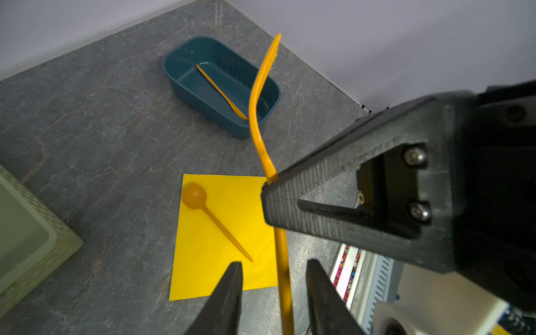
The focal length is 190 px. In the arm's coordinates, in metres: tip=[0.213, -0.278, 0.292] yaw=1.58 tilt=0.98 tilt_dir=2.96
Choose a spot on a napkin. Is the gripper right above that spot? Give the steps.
Napkin: pixel (203, 261)
Going straight down, the gripper lands at: (270, 274)
Gap right in the image ≈ -0.043 m
Gap up in the image ≈ 0.017 m
Image right, in the arm's axes = (cos(yaw), sin(yaw)) = (cos(1.58), sin(1.58)) = (-0.009, 1.000)
Image up, in the arm's axes = (-sin(yaw), cos(yaw)) = (-1.000, -0.009)
Move = gap right · image right + gap up · image up = -0.043 · (-0.009, 1.000) + 0.017 · (-1.000, -0.009) = (-0.017, -0.043) m
New position = tip + move = (0.213, -0.278) + (-0.017, -0.043) = (0.196, -0.321) m
Distance to move = √((-0.017)² + (-0.043)²) = 0.046 m
Lined up (within 0.02 m)? 0.046 ≥ 0.02, so no
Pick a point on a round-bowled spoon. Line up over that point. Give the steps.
Round-bowled spoon: pixel (194, 195)
Going straight down, the gripper lands at: (270, 274)
Gap right in the image ≈ -0.073 m
Gap up in the image ≈ 0.118 m
Image right, in the arm's axes = (cos(yaw), sin(yaw)) = (cos(1.58), sin(1.58)) = (-0.009, 1.000)
Image up, in the arm's axes = (-sin(yaw), cos(yaw)) = (-1.000, -0.009)
Move = gap right · image right + gap up · image up = -0.073 · (-0.009, 1.000) + 0.118 · (-1.000, -0.009) = (-0.117, -0.074) m
New position = tip + move = (0.213, -0.278) + (-0.117, -0.074) = (0.096, -0.352) m
Distance to move = √((-0.117)² + (-0.074)²) = 0.138 m
Lined up already (within 0.02 m)? 0.138 ≥ 0.02, so no
